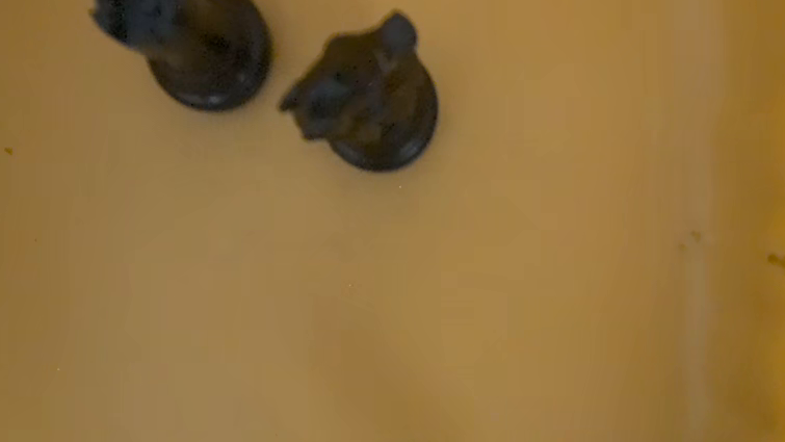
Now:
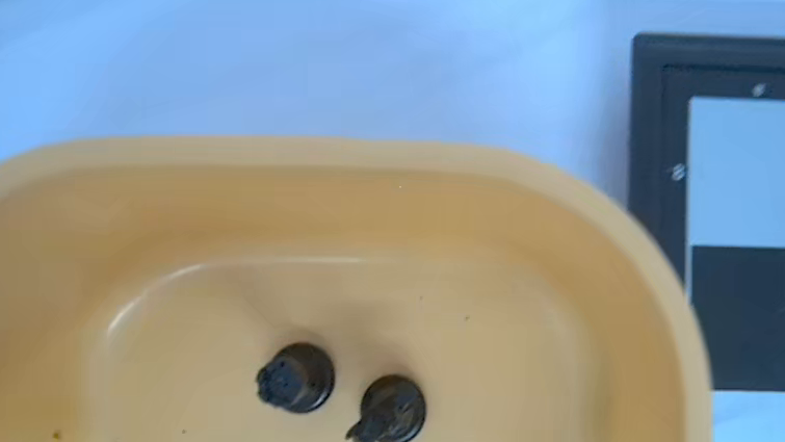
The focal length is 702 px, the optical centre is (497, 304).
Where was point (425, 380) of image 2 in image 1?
[433, 57]
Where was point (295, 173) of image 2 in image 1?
out of view
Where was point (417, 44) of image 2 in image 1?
out of view
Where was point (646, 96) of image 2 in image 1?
out of view
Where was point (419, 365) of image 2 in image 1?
[425, 32]
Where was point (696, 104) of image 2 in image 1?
out of view
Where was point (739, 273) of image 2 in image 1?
out of view
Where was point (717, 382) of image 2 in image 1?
out of view
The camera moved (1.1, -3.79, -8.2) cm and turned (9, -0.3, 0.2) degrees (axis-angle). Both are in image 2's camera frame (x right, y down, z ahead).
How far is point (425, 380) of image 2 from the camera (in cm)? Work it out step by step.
In image 1: (433, 57)
Lens distortion: small, but non-square pixels can throw off triangulation
Depth ≈ 19.6 cm
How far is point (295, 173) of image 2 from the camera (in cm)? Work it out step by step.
In image 1: out of view, so can't triangulate
Depth ≈ 13.7 cm
